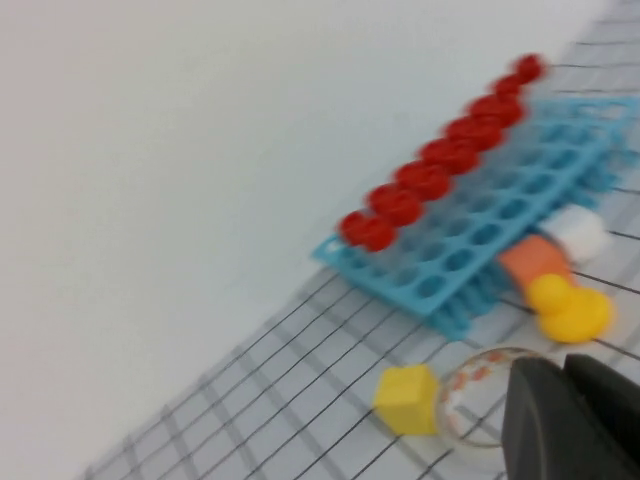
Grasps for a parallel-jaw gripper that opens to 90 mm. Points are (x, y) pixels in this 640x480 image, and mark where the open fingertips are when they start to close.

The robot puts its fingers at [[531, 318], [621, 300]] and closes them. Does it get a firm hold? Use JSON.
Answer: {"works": true}

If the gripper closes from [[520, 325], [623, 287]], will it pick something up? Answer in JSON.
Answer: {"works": true}

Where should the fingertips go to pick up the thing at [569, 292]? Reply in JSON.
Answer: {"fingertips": [[532, 316], [621, 307]]}

